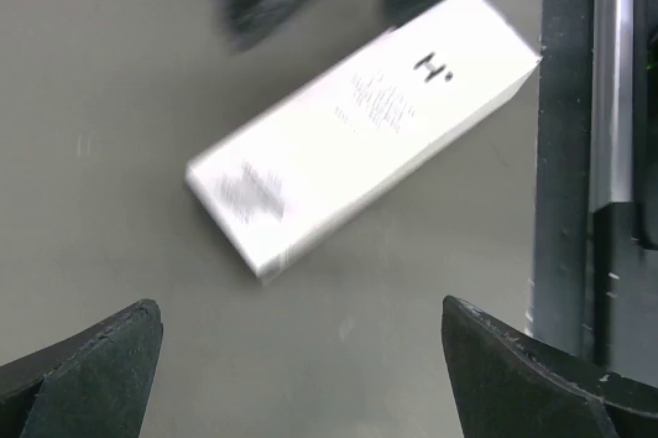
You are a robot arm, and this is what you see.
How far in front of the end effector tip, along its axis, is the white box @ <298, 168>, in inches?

3.2 inches

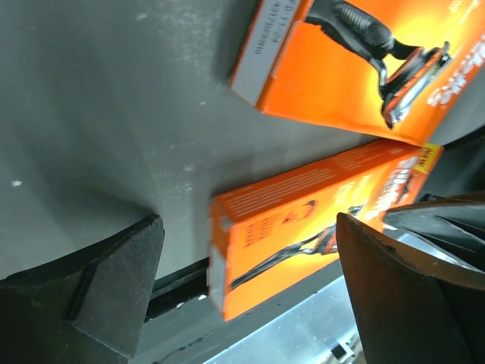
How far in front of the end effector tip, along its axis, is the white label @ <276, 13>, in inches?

1.2 inches

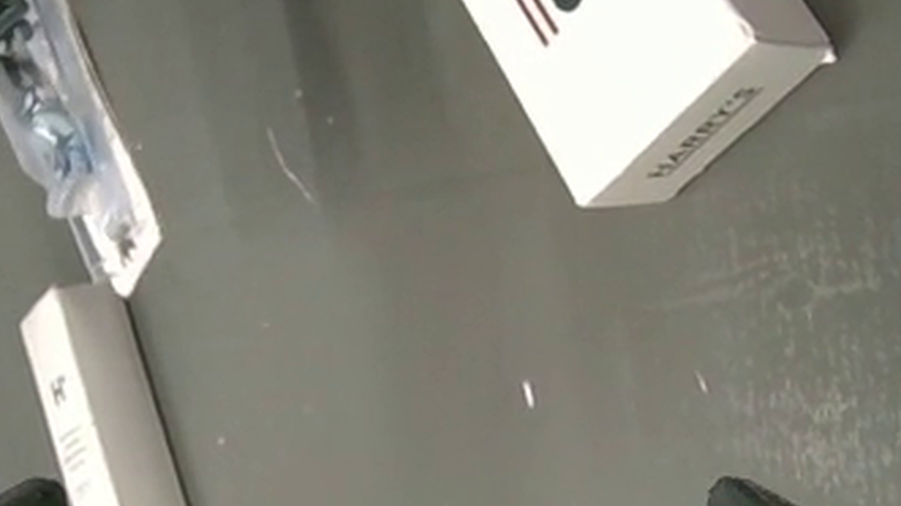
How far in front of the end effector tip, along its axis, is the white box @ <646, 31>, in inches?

4.5 inches

